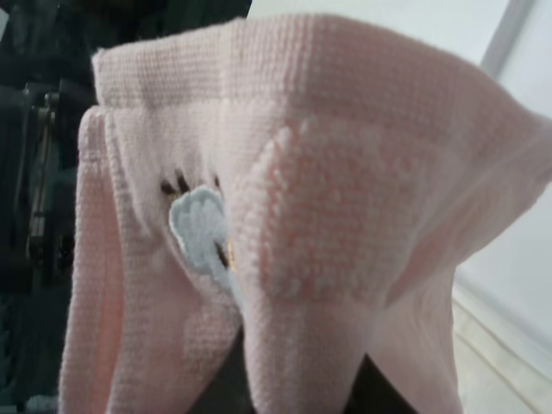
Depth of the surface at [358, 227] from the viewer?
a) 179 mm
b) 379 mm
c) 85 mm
c
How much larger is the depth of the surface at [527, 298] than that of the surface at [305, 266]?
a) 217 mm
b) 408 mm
a
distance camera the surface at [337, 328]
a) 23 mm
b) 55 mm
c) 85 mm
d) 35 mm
c
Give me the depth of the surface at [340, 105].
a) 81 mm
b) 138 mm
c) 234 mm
a
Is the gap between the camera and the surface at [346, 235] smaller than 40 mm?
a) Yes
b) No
b
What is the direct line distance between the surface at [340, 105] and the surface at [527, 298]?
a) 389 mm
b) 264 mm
b
